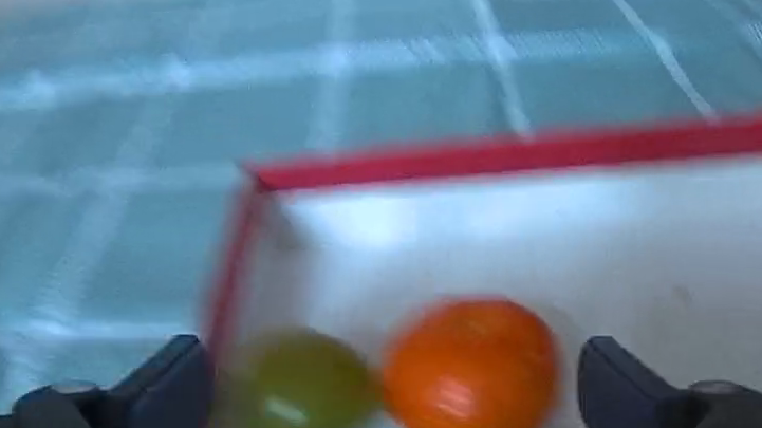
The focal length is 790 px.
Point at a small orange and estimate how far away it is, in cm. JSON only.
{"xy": [472, 373], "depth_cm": 18.3}
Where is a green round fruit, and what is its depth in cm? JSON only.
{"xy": [302, 387], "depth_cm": 18.6}
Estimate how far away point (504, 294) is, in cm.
24.9
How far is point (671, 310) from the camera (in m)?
0.234
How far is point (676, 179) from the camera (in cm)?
27.5
